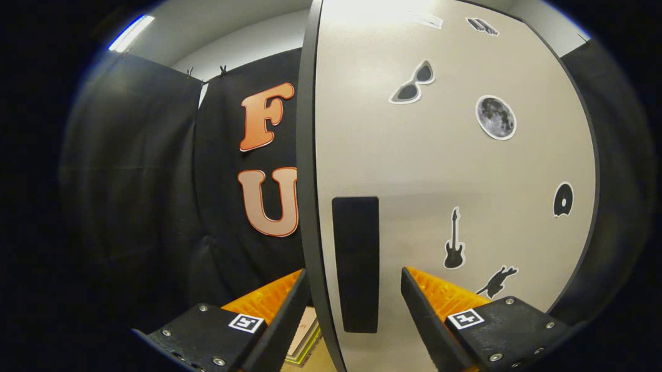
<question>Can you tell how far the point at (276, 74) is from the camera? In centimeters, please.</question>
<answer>80.7</answer>
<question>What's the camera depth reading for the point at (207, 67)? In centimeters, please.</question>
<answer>98.0</answer>
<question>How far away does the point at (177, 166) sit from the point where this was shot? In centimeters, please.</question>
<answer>83.7</answer>
